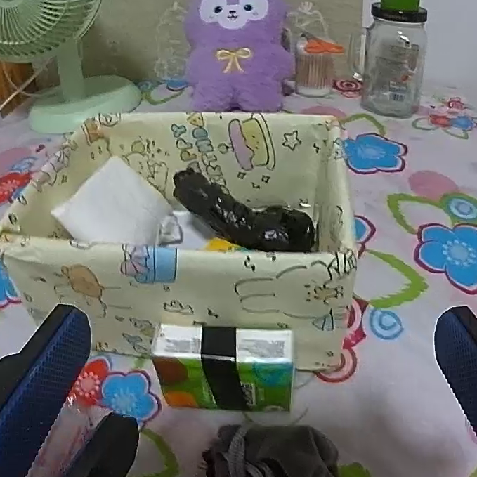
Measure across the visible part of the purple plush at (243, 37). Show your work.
Real size ≈ 12.6 cm
Edge pixels: (187, 39), (282, 37)
Size in the image = √((282 − 187)² + (39 − 37)²) = 95 px
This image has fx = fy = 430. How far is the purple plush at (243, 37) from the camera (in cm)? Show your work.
Depth = focal length × real size / size in the image = 430 × 12.6 / 95 = 57.0 cm
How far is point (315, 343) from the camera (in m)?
0.223
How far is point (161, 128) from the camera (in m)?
0.321
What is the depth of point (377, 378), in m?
0.238
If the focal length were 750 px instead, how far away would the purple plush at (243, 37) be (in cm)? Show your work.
Depth = focal length × real size / size in the image = 750 × 12.6 / 95 = 99.5 cm
